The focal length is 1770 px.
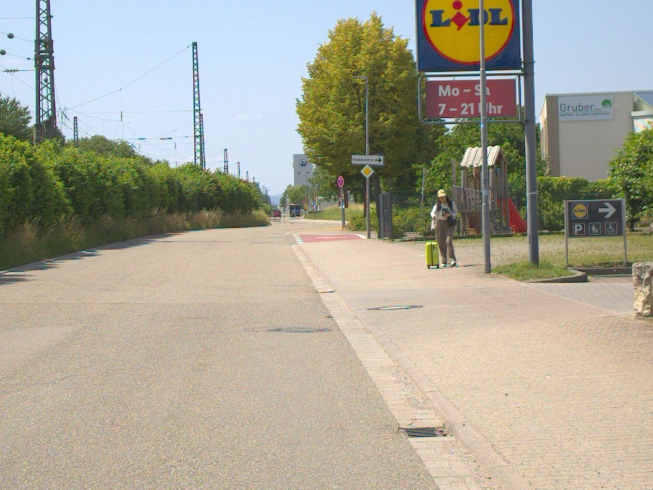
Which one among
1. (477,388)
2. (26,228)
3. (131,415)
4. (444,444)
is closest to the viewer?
(444,444)

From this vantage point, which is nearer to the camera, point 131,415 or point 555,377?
point 131,415

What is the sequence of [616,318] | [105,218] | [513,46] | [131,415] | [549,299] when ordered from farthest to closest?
1. [105,218]
2. [513,46]
3. [549,299]
4. [616,318]
5. [131,415]

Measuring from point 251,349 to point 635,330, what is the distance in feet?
14.1

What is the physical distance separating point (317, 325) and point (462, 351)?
514 centimetres

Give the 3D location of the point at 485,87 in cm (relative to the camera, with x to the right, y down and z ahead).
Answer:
(297, -293, 3324)

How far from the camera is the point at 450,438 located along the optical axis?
12.2m

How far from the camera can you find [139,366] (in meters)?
17.6

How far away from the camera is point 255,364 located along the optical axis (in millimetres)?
17880

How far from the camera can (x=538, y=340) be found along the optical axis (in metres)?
19.6

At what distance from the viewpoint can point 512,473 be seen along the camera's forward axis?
34.0 feet

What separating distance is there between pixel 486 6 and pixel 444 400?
19778 millimetres

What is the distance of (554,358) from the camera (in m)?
17.3

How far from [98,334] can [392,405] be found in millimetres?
8319

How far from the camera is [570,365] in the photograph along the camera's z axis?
16.4 meters

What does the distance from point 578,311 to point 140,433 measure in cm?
1221

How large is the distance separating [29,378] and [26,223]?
34.1 m

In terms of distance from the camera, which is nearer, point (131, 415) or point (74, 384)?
point (131, 415)

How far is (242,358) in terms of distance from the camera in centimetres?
1860

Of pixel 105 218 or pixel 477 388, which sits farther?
pixel 105 218

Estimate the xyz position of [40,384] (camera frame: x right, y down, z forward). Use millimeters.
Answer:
(-2561, 1243, 15805)

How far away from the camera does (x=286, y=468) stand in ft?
35.4

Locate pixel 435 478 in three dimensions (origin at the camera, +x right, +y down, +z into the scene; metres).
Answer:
(0.63, 1.35, 10.35)
